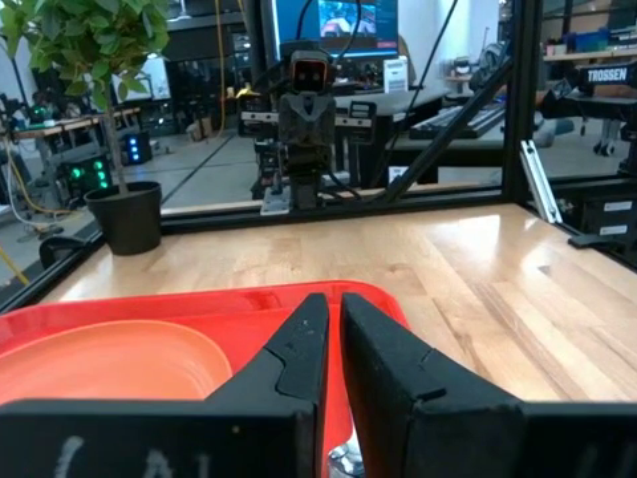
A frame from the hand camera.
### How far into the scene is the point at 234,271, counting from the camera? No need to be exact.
around 59 centimetres

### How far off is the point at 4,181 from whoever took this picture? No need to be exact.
around 393 centimetres

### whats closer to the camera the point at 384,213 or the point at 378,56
the point at 384,213

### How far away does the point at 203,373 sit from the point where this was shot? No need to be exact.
around 34 centimetres

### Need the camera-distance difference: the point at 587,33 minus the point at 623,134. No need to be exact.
around 336 centimetres

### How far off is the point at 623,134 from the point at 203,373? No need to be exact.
around 82 centimetres

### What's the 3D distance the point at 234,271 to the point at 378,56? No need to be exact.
around 114 centimetres

